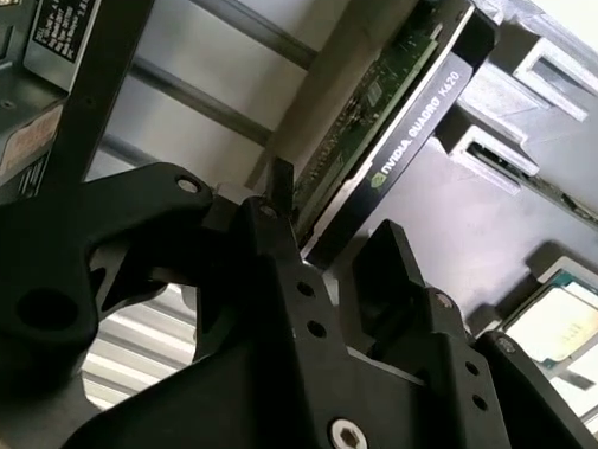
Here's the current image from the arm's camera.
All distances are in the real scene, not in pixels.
If I drew a straight line from the spot at column 333, row 226 to the spot at column 104, row 261, how long would it be? 69 millimeters
Depth order question: does the spot at column 528, row 316 come after the spot at column 364, row 409 going away from the camera? (Y/N) Y
How far does the spot at column 586, row 398 lie from the point of view of this shot? 292 millimeters
what depth is the spot at column 417, row 107 at 120 millimeters
